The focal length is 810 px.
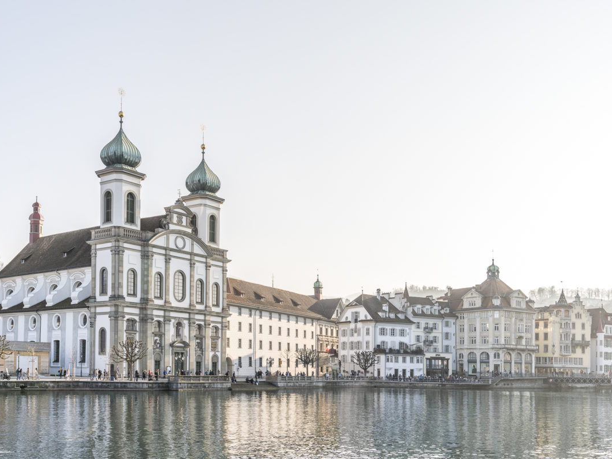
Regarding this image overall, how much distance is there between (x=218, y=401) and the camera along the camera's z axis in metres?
56.2

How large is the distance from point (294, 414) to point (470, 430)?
35.9 ft

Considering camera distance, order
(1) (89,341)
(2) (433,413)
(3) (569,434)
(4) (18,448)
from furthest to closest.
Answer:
1. (1) (89,341)
2. (2) (433,413)
3. (3) (569,434)
4. (4) (18,448)

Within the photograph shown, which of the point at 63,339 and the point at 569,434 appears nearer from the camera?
the point at 569,434

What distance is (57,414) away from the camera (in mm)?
42860

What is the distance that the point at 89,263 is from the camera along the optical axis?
7919 cm

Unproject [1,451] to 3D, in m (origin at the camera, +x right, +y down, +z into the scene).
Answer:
(-11.32, 8.26, 29.82)

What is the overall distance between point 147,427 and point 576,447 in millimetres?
19368

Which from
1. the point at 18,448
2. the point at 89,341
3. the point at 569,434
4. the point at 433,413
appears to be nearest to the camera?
the point at 18,448

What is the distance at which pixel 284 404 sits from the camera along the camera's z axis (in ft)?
181

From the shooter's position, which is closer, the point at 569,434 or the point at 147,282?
the point at 569,434

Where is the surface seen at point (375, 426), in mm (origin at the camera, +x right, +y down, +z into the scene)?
(3619, 10198, 41885)

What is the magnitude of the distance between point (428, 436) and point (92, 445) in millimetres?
15393

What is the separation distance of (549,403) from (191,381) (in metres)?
29.5

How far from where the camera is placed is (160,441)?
33.5 meters

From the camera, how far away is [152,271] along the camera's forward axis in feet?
260

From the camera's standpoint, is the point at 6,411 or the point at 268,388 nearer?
the point at 6,411

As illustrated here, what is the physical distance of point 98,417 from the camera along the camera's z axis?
41469 millimetres

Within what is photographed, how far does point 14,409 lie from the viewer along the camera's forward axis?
45209mm

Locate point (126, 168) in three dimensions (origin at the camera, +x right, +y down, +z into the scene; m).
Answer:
(-17.54, -5.91, 78.63)

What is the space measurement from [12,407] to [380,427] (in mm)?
21435

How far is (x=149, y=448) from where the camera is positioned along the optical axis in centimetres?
3139

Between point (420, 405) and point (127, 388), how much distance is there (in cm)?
2285
